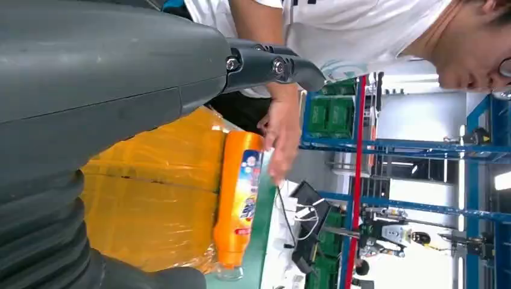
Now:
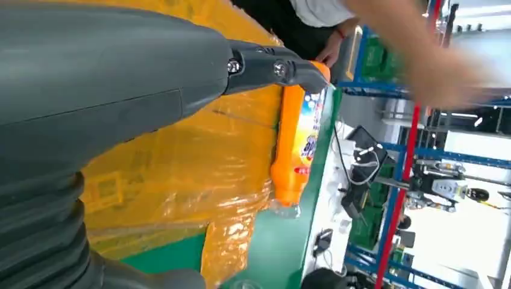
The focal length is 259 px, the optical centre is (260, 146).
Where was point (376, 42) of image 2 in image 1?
[319, 102]
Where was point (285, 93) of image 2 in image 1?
[225, 158]
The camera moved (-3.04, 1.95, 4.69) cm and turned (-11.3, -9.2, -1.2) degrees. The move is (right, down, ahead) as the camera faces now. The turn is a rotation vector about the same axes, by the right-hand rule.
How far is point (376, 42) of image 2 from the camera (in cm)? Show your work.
In image 1: (319, 102)
Lens distortion: small
Without the rotation = (319, 102) rotated by (11.3, 9.2, 1.2) degrees = (371, 45)
Shift in x = 371 − 376 = -5 px, too small to triangulate
Depth by eye ≈ 222.4 cm
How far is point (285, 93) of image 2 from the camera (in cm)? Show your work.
In image 1: (225, 158)
Lens distortion: small
Without the rotation = (225, 158) rotated by (11.3, 9.2, 1.2) degrees = (267, 106)
Shift in x = 267 − 285 = -18 px
Pixels from centre = 267 − 260 = 7 px
Depth = (focal length × move right − pixels from centre × move ahead) / shift = (259 × (-3.04) − 7 × 4.69) / (-18) = (-787.36 − 32.83) / (-18) = -820.19 / (-18) = 45.6 cm
